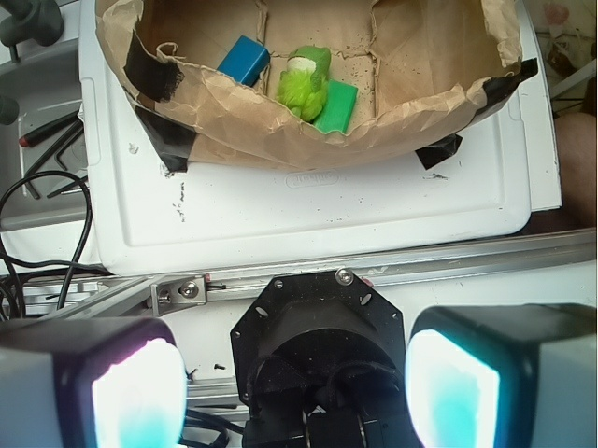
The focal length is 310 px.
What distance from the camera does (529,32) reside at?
0.266 meters

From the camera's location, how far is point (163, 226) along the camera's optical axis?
0.944 feet

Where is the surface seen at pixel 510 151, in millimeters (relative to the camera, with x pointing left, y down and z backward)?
(-210, -71, -272)

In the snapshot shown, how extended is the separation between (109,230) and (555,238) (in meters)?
0.423

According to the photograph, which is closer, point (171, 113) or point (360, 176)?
point (171, 113)

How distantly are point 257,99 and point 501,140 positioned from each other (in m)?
0.248

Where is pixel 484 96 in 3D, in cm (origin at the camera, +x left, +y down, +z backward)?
(-10.7, -7.0, -15.7)

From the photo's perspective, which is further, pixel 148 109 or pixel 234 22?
pixel 234 22

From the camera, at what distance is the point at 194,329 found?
0.289 m

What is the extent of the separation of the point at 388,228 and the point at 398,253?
0.081 ft

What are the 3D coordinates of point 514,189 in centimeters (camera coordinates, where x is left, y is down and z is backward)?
(-21.3, -3.5, -27.1)

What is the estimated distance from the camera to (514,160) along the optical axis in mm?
271

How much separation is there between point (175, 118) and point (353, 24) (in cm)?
20.4

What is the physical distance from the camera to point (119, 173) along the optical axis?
289 millimetres

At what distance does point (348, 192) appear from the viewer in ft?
0.918

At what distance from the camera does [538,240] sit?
0.892ft

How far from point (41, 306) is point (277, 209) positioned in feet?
0.855

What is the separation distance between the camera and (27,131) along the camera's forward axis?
0.348 meters

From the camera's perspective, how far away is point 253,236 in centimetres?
28.4

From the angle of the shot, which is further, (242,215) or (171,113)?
(242,215)

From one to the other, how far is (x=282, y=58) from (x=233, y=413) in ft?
1.103
